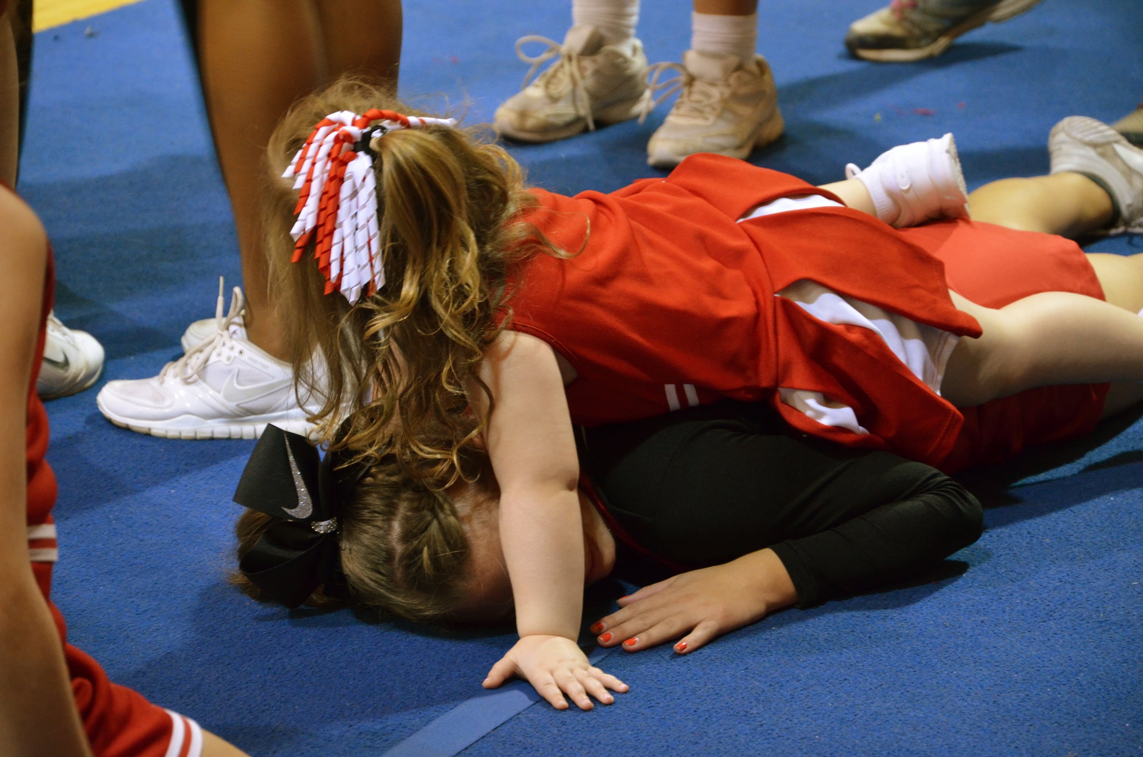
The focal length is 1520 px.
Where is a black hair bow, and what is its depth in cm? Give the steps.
Pixel: (296, 517)
Edges: (289, 432), (298, 604)
Size in the image = sqrt((298 - 289)^2 + (604 - 432)^2) = 172 px
Physical size ≈ 14.3 cm
Distance = focal length * physical size / size in the image = 1520 * 14.3 / 172 = 126.4 cm
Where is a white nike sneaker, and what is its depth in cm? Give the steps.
Pixel: (210, 390)
Edges: (98, 406), (293, 379)
Size in the image = sqrt((293 - 98)^2 + (406 - 379)^2) = 197 px
Physical size ≈ 20.2 cm
Distance = focal length * physical size / size in the image = 1520 * 20.2 / 197 = 155.9 cm
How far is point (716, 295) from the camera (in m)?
1.270
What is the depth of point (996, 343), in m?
1.332
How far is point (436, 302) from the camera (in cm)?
116.7
